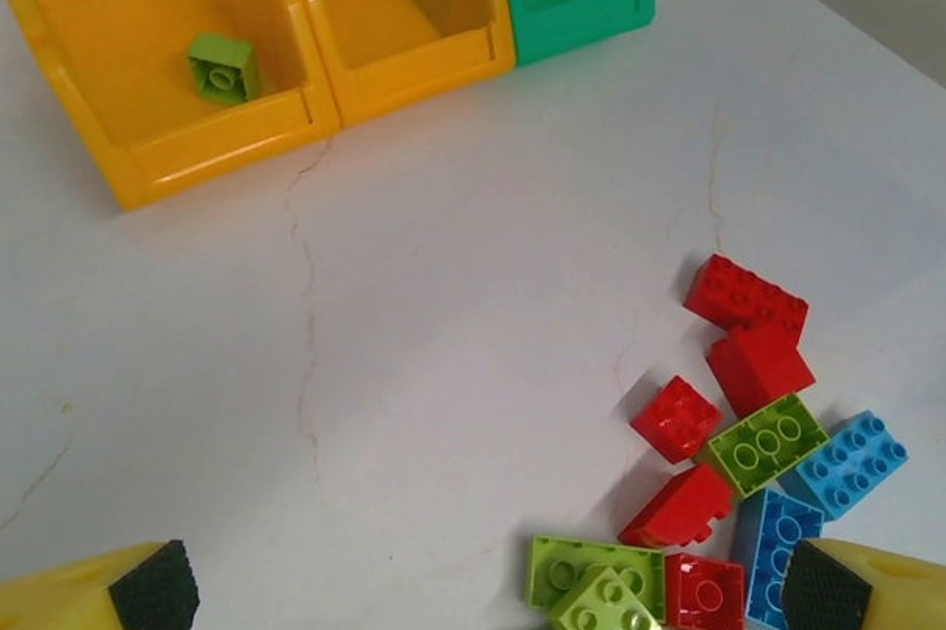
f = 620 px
- Would moving the small lime green brick at [225, 66] a bit to the left, as the camera sees it, bring it sideways closer to the light blue brick at [860, 454]? Answer in JSON.
- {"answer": "no"}
- Which word wrongly describes where the small lime green brick at [225, 66] is relative to the light blue brick at [860, 454], right or left? Answer in JSON.
- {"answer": "right"}
- If the photo is rotated 90 degrees clockwise, which ends up farther left: the small lime green brick at [225, 66] or the long lime green brick at [766, 444]? Answer in JSON.
- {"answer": "the long lime green brick"}
